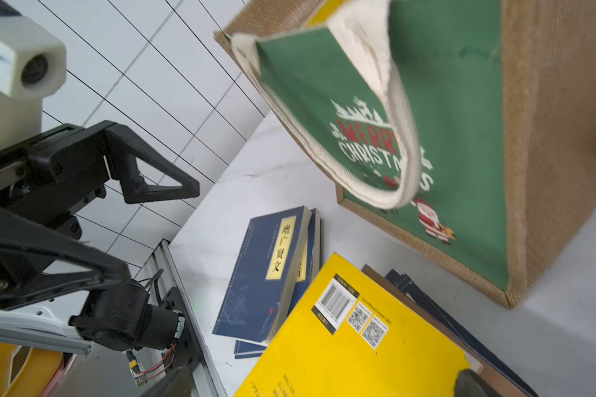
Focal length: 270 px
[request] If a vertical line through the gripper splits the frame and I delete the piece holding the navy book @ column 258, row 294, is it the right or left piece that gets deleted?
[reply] Left.
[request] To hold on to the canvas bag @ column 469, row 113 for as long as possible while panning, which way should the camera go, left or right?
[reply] Right.
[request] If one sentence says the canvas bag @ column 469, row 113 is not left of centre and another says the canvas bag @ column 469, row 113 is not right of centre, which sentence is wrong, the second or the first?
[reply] The second.
